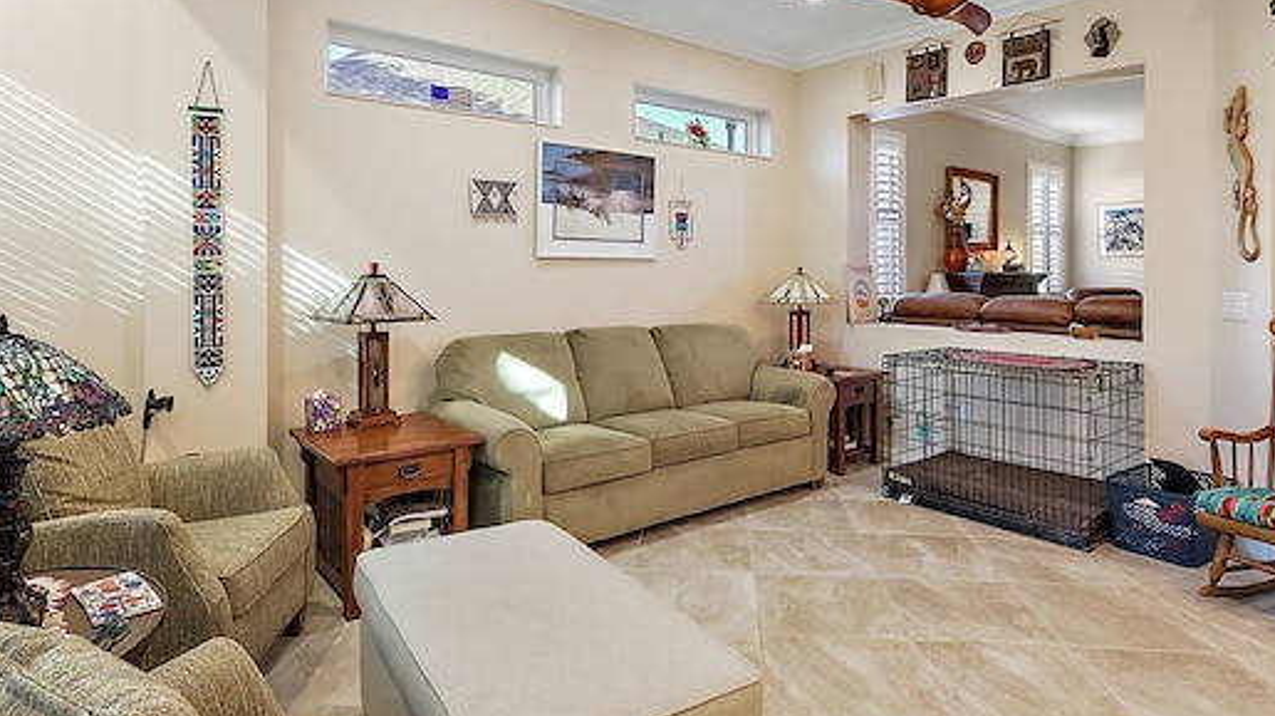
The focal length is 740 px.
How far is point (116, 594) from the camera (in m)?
1.70
